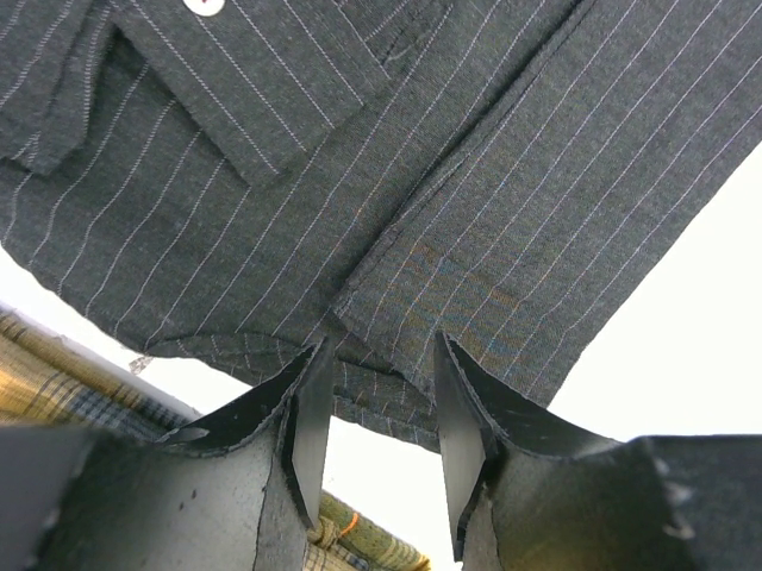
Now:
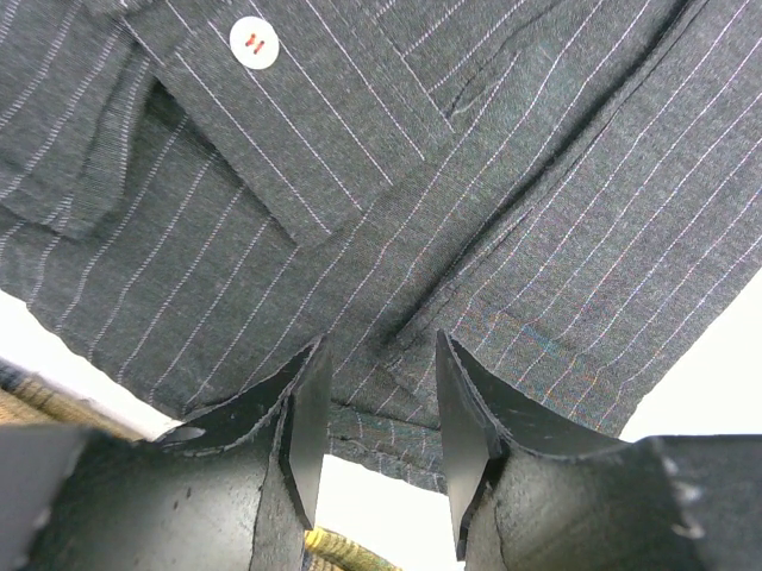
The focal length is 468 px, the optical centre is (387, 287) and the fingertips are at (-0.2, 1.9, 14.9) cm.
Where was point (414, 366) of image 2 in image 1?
[363, 308]
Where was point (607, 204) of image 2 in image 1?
[540, 152]
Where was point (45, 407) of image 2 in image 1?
[19, 340]
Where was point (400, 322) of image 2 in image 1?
[349, 267]
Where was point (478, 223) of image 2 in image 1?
[420, 170]
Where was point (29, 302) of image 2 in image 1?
[3, 239]
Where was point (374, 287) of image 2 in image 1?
[323, 229]
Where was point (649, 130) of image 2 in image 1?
[578, 82]
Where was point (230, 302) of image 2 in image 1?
[188, 241]
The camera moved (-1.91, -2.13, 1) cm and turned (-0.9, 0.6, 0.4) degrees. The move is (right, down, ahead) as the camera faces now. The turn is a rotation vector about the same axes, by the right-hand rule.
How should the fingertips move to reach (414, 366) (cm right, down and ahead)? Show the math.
Same point in image 1: (363, 308)
Lens distortion: small
Corrected for the turn = (363, 308) rotated by (0.9, -0.6, -0.4) degrees = (358, 301)
Shift in y = 301 − 366 = -65 px
Pixels from centre = 301 − 287 = 14 px
Depth = (focal length × move down − pixels from centre × move ahead) / shift = (468 × (-2.13) − 14 × 1) / (-65) = (-996.84 − 14) / (-65) = -1010.84 / (-65) = 15.6 cm
Right of the camera = (x − centre x) × depth / focal length = (414 − 387) × 15.6 / 468 = 0.9 cm
Down from the camera = (y − centre y) × depth / focal length = (366 − 287) × 15.6 / 468 = 2.6 cm
Offset = (right, down, depth) − fingertips = (0.9, 2.6, 15.6) − (-0.2, 1.9, 14.9) = (1.1, 0.7, 0.7) cm
Between the fingers? yes
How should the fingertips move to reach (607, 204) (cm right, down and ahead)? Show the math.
Same point in image 1: (540, 152)
Lens distortion: small
Corrected for the turn = (540, 152) rotated by (0.9, -0.6, -0.4) degrees = (534, 143)
Shift in x = 534 − 607 = -73 px
Pixels from centre = 534 − 387 = 147 px
Depth = (focal length × move right − pixels from centre × move ahead) / shift = (468 × (-1.91) − 147 × 1) / (-73) = (-893.88 − 147) / (-73) = -1040.88 / (-73) = 14.3 cm
Right of the camera = (x − centre x) × depth / focal length = (607 − 387) × 14.3 / 468 = 6.7 cm
Down from the camera = (y − centre y) × depth / focal length = (204 − 287) × 14.3 / 468 = -2.5 cm
Offset = (right, down, depth) − fingertips = (6.7, -2.5, 14.3) − (-0.2, 1.9, 14.9) = (6.9, -4.4, -0.6) cm
Between the fingers? no
